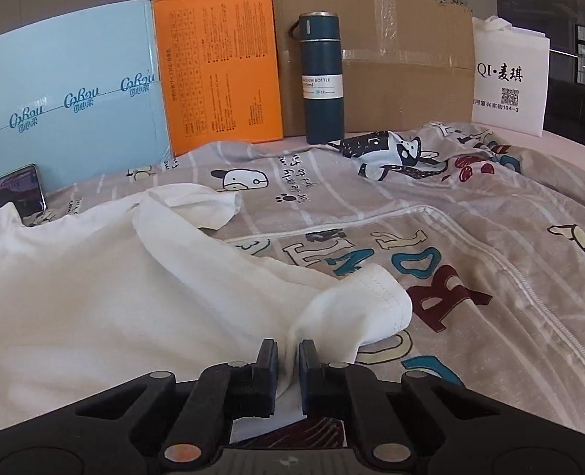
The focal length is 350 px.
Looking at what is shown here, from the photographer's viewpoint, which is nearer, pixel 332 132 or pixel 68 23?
pixel 68 23

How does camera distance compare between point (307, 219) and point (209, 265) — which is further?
point (307, 219)

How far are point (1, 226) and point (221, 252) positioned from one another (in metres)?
0.295

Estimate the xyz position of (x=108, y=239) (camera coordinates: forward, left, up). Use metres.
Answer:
(0.261, 0.148, 0.000)

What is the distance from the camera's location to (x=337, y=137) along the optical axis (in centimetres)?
55.8

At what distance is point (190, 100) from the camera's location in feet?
1.762

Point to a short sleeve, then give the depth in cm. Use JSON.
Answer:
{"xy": [359, 304], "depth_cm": 13.6}

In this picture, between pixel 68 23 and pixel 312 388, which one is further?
pixel 68 23

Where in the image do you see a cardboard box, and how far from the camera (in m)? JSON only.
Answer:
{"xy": [394, 57], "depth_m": 0.575}

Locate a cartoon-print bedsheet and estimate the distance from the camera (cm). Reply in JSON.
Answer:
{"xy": [512, 253], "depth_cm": 21.0}

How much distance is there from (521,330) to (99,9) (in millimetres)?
575

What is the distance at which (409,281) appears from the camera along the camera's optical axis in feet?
0.687

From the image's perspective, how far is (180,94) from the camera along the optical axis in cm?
52.8

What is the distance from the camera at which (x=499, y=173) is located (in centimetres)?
33.0

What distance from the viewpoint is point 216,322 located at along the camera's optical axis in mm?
159

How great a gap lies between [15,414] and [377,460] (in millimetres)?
170

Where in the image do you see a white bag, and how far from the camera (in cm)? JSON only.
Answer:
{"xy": [508, 77], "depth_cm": 64.6}

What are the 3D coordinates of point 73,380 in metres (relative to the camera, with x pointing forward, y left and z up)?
(0.132, 0.102, -0.064)

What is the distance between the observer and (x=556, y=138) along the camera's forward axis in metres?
0.700

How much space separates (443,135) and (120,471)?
491mm

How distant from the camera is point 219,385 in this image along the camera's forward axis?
0.080 m
